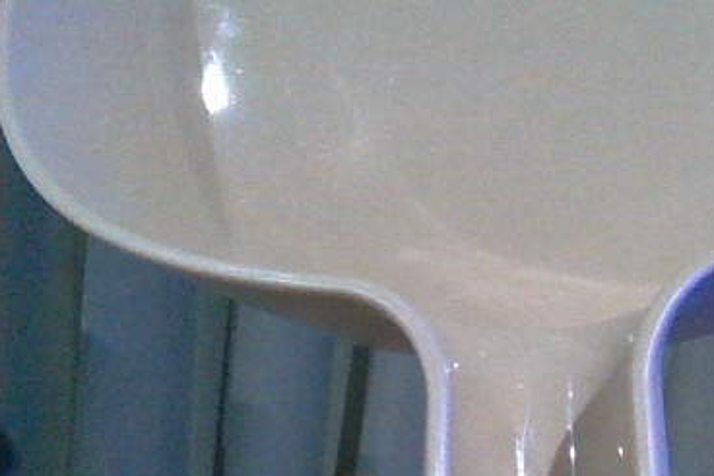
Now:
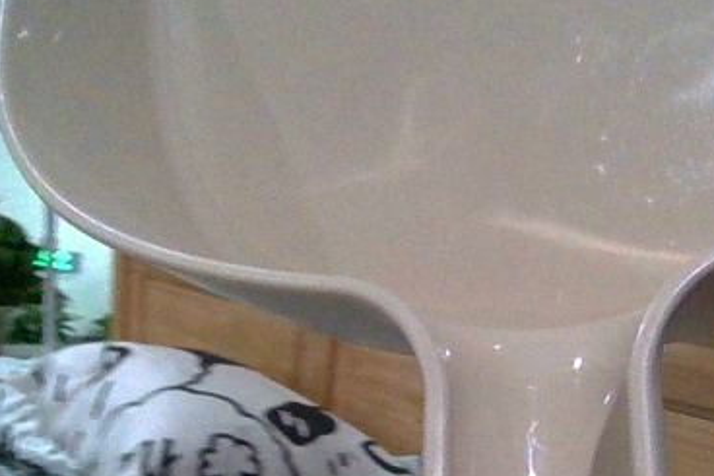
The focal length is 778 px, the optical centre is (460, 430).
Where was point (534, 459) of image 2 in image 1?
[525, 463]
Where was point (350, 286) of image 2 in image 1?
[341, 292]
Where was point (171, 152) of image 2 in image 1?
[166, 155]
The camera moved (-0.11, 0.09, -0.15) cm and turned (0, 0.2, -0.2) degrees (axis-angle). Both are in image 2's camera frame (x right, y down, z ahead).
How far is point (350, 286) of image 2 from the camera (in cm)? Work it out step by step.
In image 1: (341, 292)
Lens distortion: small
Corrected for the turn = (341, 292) rotated by (0, -0.2, 0.2) degrees = (339, 292)
Shift in x = 339 − 350 = -11 px
Pixels from centre = 339 − 460 = -121 px
Depth = (focal length × move right − pixels from centre × move ahead) / shift = (778 × (-0.11) − (-121) × (-0.15)) / (-11) = (-85.58 − 18.15) / (-11) = -103.73 / (-11) = 9.4 cm
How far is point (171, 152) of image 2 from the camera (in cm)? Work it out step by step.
In image 1: (166, 155)
Lens distortion: small
Corrected for the turn = (166, 155) rotated by (0, -0.2, 0.2) degrees = (164, 154)
Shift in x = 164 − 171 = -7 px, too small to triangulate
Depth ≈ 18.7 cm
